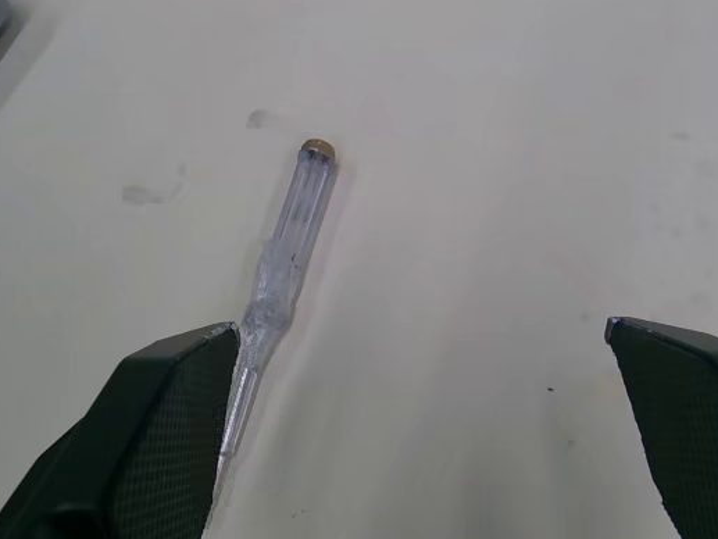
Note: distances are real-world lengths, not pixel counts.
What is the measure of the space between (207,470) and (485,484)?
81mm

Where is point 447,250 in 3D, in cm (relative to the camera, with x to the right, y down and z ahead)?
(2.8, -0.6, 17.2)

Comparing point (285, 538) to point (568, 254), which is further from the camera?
point (568, 254)

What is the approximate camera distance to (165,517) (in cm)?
6.8

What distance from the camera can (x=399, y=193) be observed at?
184 millimetres

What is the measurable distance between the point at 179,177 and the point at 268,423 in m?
0.098

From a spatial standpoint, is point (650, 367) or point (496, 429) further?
point (496, 429)

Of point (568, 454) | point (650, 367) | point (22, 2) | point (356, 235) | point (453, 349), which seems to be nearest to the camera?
point (650, 367)

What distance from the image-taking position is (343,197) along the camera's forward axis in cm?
18.6

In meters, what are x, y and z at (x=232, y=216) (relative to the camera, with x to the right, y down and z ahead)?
(-0.044, -0.018, 0.191)

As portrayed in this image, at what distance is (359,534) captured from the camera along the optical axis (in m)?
0.138

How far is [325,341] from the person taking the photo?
0.165 m

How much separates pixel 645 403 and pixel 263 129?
161mm

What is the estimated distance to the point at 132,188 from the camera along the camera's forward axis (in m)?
0.203

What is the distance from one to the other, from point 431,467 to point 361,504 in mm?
21

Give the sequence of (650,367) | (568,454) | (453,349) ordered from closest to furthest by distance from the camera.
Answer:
(650,367) → (568,454) → (453,349)

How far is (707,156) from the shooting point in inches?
6.84

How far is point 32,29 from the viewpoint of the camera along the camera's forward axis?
0.252 meters

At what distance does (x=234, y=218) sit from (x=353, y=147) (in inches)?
1.91

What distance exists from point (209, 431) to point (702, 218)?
156 mm

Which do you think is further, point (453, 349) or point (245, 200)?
point (245, 200)

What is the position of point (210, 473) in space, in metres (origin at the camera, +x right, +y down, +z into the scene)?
(-0.023, 0.032, 0.085)

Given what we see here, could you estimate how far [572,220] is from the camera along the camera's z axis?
0.558 ft
